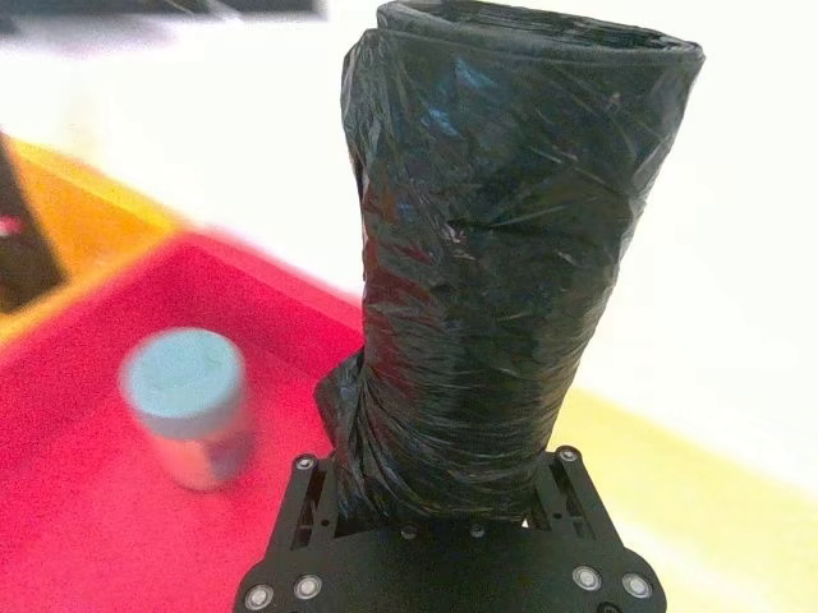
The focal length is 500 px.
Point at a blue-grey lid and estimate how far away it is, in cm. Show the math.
Location: (183, 377)
Opposite edges: (182, 328), (182, 438)
Size in the image = 438 - 328 = 110 px
Real size: about 5.1 cm
Depth = focal length * real size / size in the image = 500 * 5.1 / 110 = 23.2 cm
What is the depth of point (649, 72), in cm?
6.1
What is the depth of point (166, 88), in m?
0.264
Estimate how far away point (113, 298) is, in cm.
27.3
